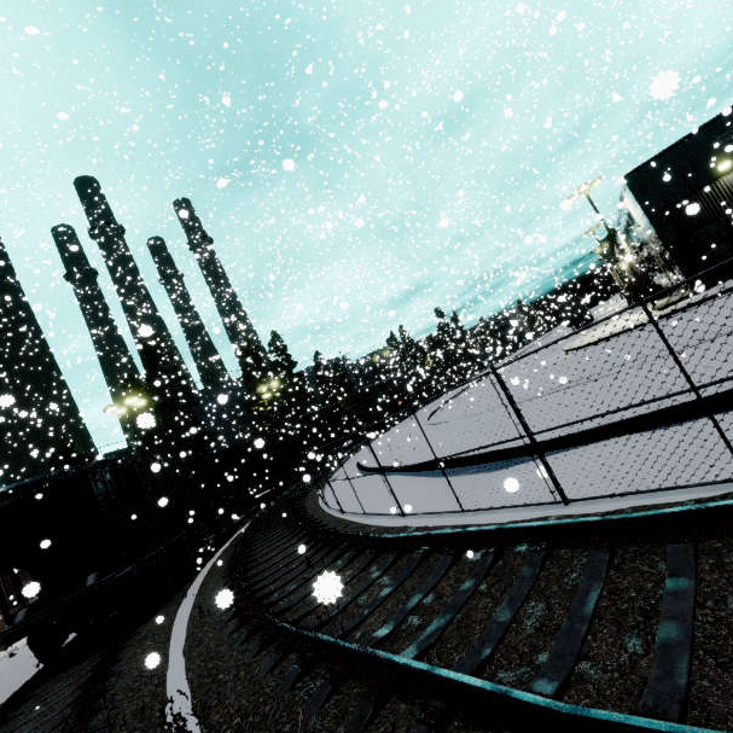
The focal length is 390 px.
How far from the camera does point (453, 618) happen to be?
12.8 feet

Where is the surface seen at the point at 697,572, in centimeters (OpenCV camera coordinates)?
(253, 159, 296)

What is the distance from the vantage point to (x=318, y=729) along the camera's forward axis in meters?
3.32

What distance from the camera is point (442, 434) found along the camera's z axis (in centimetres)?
1686

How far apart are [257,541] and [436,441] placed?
7.64 m

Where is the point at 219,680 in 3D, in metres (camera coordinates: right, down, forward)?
(-1.97, 4.20, 5.18)

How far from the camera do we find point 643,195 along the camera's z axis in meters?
21.9

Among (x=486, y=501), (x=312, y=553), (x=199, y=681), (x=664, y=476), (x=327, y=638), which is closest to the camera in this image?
(x=327, y=638)

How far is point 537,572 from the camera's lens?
3897 millimetres

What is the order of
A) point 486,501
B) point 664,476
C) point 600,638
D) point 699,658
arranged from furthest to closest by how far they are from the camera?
point 486,501 > point 664,476 > point 600,638 > point 699,658

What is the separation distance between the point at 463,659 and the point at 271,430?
39.2 m

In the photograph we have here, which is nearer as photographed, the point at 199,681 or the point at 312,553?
the point at 199,681

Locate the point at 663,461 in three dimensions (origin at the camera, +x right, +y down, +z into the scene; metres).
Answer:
(3.98, 1.29, 5.16)

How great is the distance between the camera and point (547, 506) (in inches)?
219

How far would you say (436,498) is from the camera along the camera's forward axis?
8.68 metres

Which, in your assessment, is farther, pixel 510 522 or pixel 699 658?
pixel 510 522

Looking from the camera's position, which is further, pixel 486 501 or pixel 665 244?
pixel 665 244

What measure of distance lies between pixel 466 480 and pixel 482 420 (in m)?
5.36

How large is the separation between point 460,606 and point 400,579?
144 cm

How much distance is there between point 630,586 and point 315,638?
3209mm

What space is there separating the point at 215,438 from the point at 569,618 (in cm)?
3967

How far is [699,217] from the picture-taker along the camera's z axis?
2096cm

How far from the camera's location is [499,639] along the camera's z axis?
3285mm
